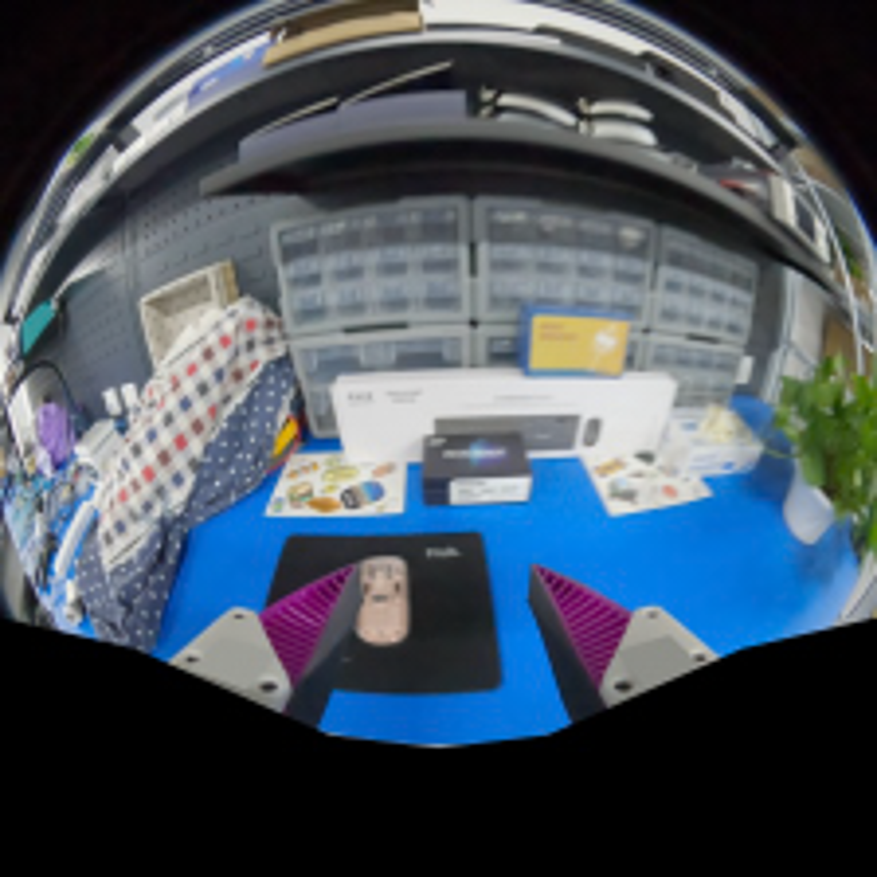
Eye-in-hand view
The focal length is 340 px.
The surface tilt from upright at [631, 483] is 89 deg.
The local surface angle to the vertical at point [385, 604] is 89 deg.
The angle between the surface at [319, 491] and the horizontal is 3 deg.
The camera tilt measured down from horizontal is 35 deg.
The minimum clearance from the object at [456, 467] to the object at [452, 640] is 5.0 cm.
